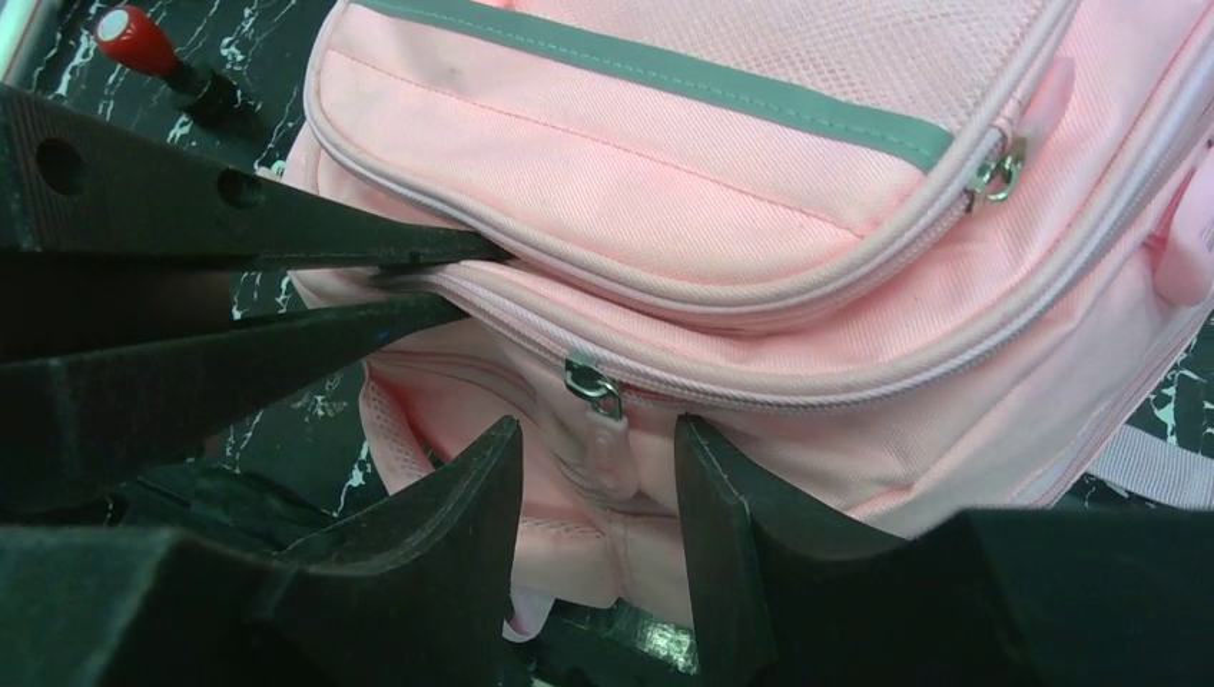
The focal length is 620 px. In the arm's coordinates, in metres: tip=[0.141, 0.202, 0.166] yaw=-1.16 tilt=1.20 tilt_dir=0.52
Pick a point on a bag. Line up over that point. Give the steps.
Bag: pixel (849, 211)
Spot straight below the gripper: (575, 423)
Error right in the picture ≈ 0.064 m
Error up in the picture ≈ 0.033 m
Picture right, in the arm's axes = (cos(yaw), sin(yaw)) = (cos(-1.16), sin(-1.16)) = (0.399, -0.917)
Picture up, in the arm's axes = (-sin(yaw), cos(yaw)) = (0.917, 0.399)
Move = error right × picture right + error up × picture up = 0.064 × (0.399, -0.917) + 0.033 × (0.917, 0.399) = (0.056, -0.046) m
Target = tip + move = (0.141, 0.202) + (0.056, -0.046) = (0.197, 0.156) m
Length of the move = √(0.056² + (-0.046)²) = 0.072 m
Lined up before the move (within 0.02 m)? 0.072 ≥ 0.02, so no
